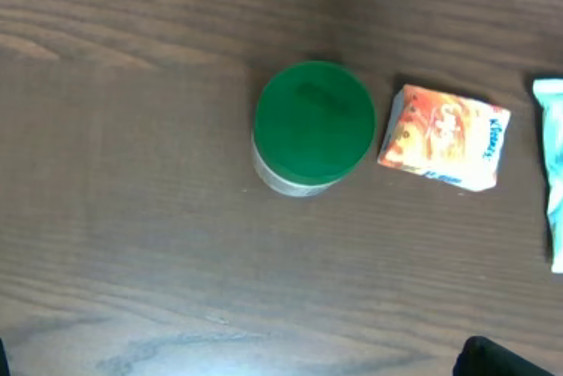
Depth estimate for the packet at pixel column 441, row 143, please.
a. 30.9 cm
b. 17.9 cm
a
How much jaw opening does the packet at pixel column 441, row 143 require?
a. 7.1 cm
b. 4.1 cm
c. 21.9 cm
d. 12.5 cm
a
